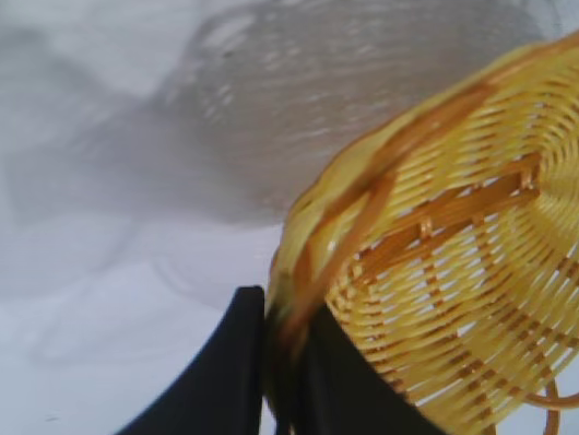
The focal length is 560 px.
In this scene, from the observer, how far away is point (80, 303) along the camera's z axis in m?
0.183

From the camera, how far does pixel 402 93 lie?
20.4 centimetres

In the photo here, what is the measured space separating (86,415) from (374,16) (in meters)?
0.170

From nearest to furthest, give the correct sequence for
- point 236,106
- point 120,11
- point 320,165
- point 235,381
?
point 235,381
point 120,11
point 236,106
point 320,165

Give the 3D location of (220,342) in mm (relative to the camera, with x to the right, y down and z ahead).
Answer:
(-12, 21, 95)

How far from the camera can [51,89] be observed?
0.152 metres

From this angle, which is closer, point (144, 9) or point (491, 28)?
point (144, 9)

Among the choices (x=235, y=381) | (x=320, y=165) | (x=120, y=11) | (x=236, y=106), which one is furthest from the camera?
(x=320, y=165)

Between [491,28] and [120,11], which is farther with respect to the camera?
[491,28]

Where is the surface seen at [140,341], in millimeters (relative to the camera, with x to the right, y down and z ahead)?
(-52, 43, 199)

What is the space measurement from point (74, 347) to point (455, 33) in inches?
6.72

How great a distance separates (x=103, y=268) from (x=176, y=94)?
0.061 m

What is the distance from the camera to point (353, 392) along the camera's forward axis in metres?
0.082

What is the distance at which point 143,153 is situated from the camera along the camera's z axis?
17.1cm

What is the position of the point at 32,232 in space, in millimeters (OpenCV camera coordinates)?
(-76, 4, 166)

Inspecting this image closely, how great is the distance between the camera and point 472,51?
0.689 feet

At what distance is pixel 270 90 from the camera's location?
18.0 cm

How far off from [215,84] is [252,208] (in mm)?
46

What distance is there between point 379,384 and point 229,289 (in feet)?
0.416

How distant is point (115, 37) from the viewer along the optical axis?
154mm

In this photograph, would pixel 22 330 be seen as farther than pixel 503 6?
No

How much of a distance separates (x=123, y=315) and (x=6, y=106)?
3.08 inches

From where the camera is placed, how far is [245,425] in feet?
0.245
